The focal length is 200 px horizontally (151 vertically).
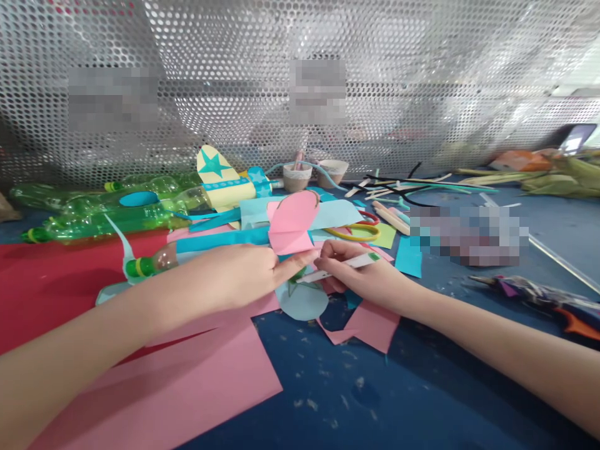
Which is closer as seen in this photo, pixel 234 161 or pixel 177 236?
pixel 177 236

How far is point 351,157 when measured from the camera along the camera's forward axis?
0.776m

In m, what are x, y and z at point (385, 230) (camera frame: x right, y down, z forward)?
(0.146, 0.014, 0.372)

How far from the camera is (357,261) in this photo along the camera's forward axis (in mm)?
212

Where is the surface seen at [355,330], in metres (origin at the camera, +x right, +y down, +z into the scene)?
(0.054, 0.142, 0.209)

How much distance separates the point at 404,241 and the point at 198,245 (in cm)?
32.0

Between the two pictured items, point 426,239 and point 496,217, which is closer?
point 426,239

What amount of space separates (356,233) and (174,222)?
0.328 m

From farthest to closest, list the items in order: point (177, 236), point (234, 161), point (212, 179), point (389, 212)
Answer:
point (234, 161), point (389, 212), point (212, 179), point (177, 236)

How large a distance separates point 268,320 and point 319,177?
449mm

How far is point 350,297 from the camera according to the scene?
9.56 inches

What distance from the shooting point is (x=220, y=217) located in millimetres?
363

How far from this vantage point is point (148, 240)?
0.899ft

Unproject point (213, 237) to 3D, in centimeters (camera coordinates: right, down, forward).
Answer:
(-10.2, 2.0, 22.0)

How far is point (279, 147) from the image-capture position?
3.004ft

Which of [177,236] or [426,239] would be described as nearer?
[177,236]

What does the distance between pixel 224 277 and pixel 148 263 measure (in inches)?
5.64

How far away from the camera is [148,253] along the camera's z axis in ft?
0.764

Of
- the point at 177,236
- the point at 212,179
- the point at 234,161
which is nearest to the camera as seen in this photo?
the point at 177,236

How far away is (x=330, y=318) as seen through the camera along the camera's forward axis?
0.217 m

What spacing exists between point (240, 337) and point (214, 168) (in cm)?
39.9

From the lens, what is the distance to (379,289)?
0.197 m

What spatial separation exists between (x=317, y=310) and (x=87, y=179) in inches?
29.01
